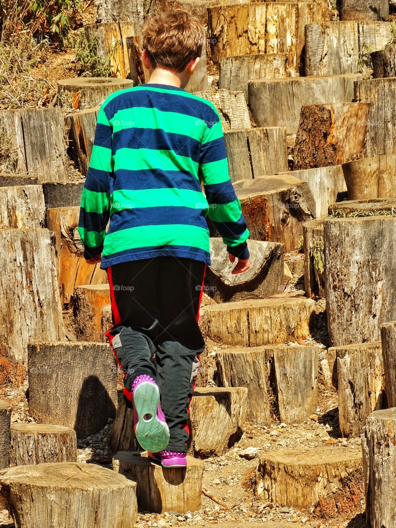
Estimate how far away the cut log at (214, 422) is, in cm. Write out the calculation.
Edge pixels: (218, 387), (218, 455)
Real span ≈ 32.3 cm
Apparent span = 455 - 387 = 68 px
Focal length ≈ 1350 px
Distance = focal length × real span / apparent span = 1350 × 32.3 / 68 = 641.2 cm
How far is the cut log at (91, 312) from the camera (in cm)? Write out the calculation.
Edge pixels: (91, 284), (92, 341)
Real span ≈ 35.5 cm
Apparent span = √((92 - 91)² + (341 - 284)²) = 57 px
Distance = focal length × real span / apparent span = 1350 × 35.5 / 57 = 840.8 cm
